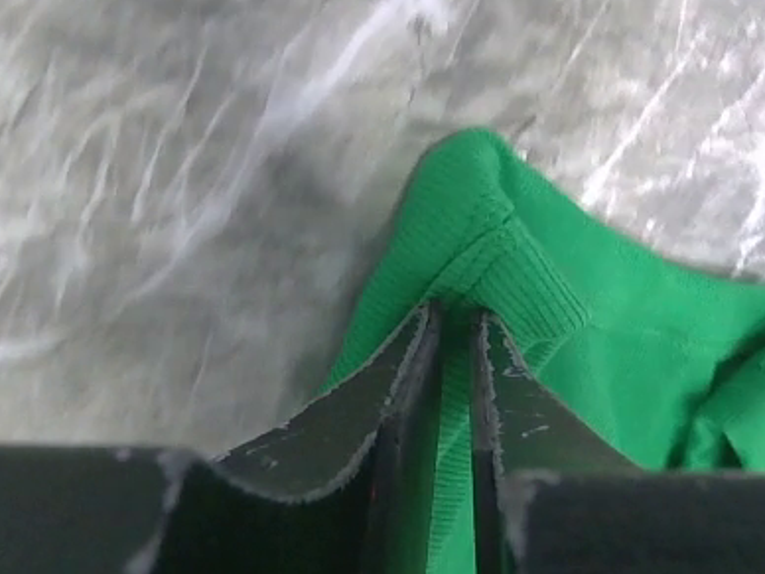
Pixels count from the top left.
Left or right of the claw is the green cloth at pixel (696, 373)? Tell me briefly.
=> Right.
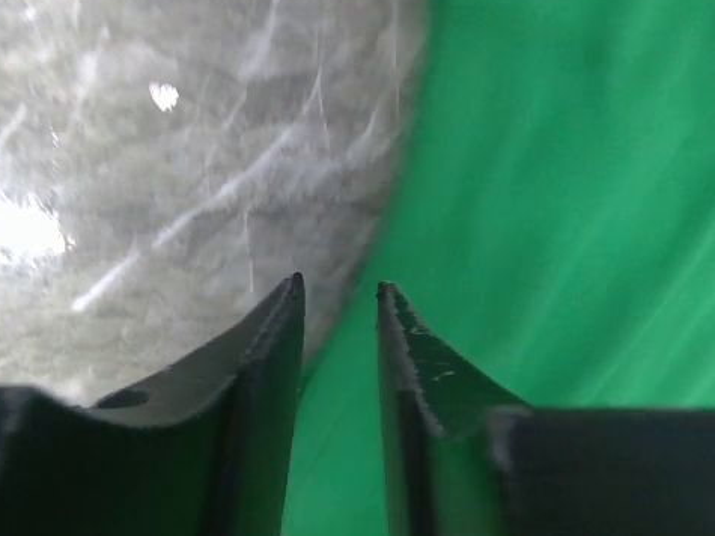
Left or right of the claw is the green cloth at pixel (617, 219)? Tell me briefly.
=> Right.
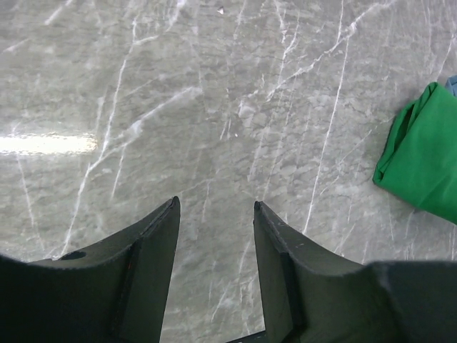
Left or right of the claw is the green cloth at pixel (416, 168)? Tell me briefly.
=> Right.
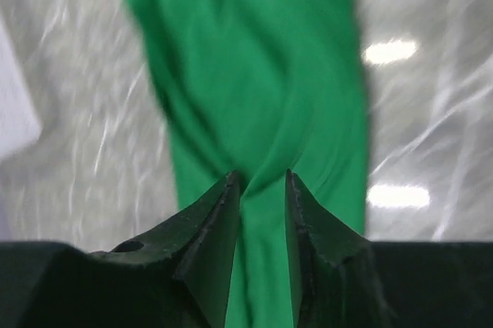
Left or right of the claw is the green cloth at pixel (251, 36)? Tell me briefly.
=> Left.
